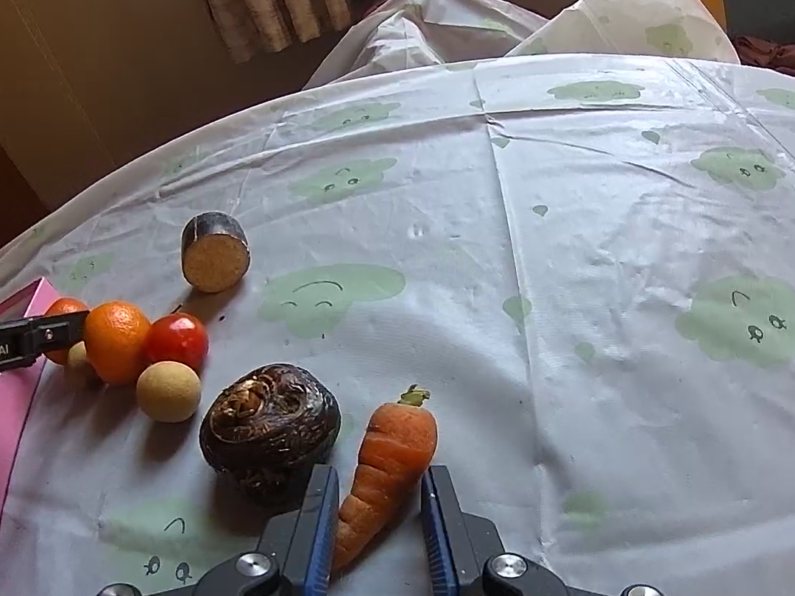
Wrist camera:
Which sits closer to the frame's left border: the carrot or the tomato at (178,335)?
the tomato
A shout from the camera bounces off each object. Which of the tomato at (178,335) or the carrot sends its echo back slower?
the tomato
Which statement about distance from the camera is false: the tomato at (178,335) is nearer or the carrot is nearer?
the tomato is nearer
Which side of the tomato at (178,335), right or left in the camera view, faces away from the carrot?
left
